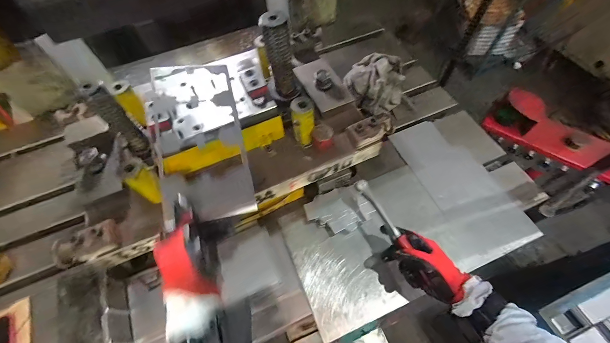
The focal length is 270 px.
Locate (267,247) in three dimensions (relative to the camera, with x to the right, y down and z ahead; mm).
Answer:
(-79, 158, 572)

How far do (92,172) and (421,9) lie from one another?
1.948 metres

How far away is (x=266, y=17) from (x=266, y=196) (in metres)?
0.310

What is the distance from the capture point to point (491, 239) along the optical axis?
1.907ft

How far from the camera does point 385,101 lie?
74.1 cm

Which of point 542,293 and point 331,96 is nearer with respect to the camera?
point 331,96

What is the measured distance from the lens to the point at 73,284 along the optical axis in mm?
438

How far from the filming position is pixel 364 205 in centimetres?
57.3

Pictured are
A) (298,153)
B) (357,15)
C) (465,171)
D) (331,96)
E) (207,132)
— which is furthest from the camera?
(357,15)

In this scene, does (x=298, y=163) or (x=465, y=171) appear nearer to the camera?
(x=298, y=163)

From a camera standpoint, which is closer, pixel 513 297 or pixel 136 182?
pixel 136 182

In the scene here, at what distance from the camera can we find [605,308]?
103.3 cm

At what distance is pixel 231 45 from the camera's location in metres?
1.235

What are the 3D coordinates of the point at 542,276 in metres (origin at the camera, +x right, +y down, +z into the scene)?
(1.340, 0.590, 1.540)

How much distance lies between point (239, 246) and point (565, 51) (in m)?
2.466

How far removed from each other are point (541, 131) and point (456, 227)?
27.43 inches

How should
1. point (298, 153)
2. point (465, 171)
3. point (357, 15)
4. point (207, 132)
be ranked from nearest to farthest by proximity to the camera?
point (207, 132) < point (298, 153) < point (465, 171) < point (357, 15)

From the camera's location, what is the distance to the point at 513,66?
216.5cm

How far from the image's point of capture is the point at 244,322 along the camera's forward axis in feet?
0.992

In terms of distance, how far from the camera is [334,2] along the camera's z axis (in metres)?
0.915

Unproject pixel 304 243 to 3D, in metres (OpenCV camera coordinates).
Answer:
(-0.002, 0.155, 0.590)

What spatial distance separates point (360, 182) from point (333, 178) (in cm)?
7.9

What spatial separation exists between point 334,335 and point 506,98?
100.9 centimetres
